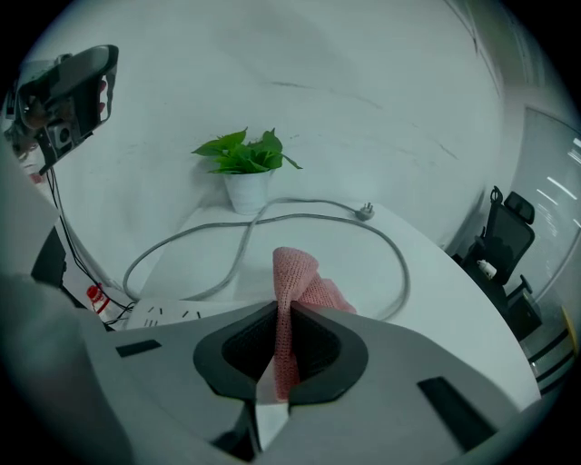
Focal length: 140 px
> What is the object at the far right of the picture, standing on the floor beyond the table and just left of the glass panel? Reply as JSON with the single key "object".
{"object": "black office chair"}
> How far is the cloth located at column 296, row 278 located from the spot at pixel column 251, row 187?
approximately 235 millimetres
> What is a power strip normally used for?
Powering several electrical devices
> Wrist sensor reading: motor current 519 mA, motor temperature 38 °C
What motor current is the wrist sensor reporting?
The motor current is 519 mA.
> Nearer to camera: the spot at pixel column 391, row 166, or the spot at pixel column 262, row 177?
the spot at pixel column 262, row 177
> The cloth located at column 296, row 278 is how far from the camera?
approximately 95 millimetres
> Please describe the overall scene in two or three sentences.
A gripper is reaching over a white table against a pale wall, with a pink cloth between its jaws. A leafy green plant in a white pot stands at the back of the table, and a grey cable with a plug loops across the surface. Another dark device is visible at the upper left, and a black chair stands off to the right.
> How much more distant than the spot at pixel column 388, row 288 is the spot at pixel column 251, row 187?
approximately 106 millimetres
